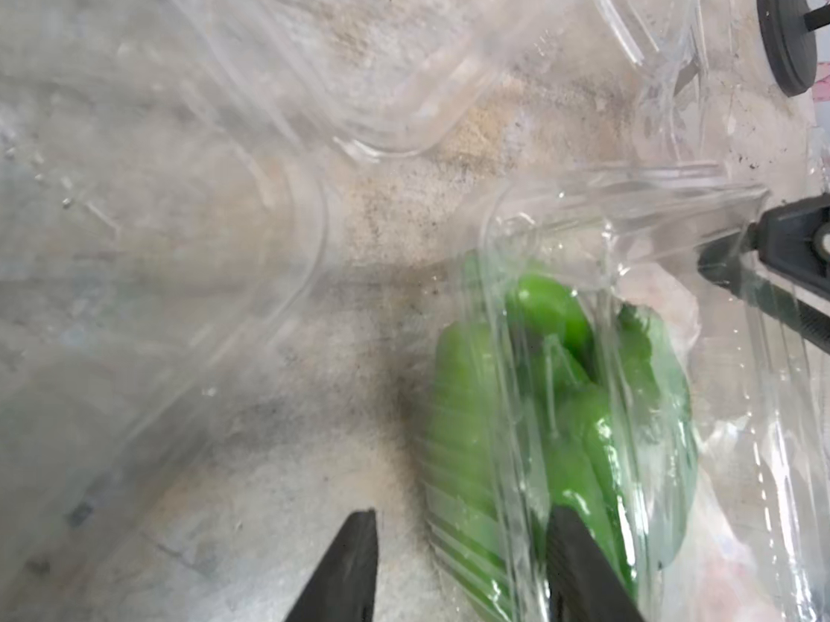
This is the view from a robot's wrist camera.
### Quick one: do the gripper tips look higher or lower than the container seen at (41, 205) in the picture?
lower

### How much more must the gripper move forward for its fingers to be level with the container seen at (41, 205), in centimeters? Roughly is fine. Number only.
3

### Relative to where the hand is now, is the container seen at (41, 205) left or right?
left

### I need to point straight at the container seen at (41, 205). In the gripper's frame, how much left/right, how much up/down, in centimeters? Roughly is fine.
8 to the left; 5 up

